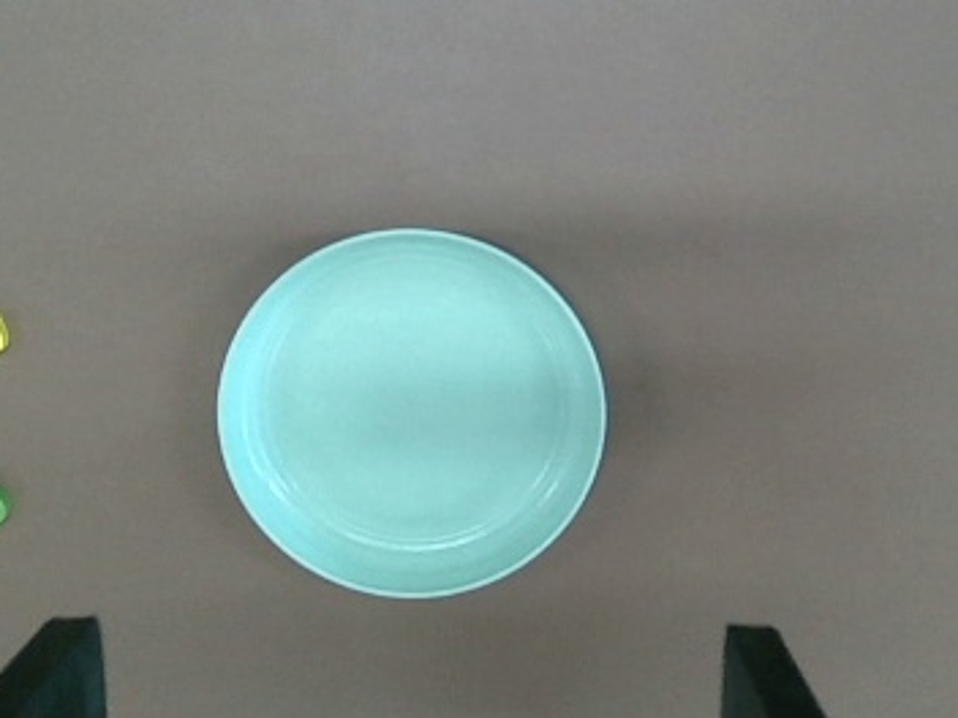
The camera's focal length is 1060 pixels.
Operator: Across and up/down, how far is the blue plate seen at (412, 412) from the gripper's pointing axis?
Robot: To line the gripper up with the blue plate seen at (412, 412) in its own frame, it should move 2.9 centimeters to the left and 6.3 centimeters down.
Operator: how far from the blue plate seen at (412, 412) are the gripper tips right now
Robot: The fingertips are 39.9 centimeters from the blue plate seen at (412, 412).
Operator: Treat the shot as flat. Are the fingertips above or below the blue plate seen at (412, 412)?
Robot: The fingertips appear below the blue plate seen at (412, 412) in the shot.
